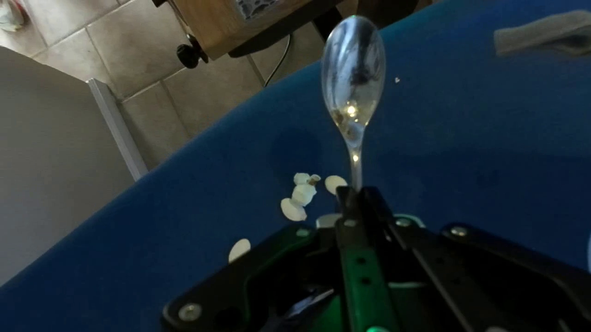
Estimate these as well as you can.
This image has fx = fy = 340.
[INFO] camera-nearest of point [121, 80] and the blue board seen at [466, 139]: The blue board seen at [466, 139]
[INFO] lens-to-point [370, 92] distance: 17 cm
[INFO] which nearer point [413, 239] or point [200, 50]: Point [413, 239]
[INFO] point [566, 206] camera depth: 23 cm
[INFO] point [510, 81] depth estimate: 24 cm
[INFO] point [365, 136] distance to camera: 24 cm
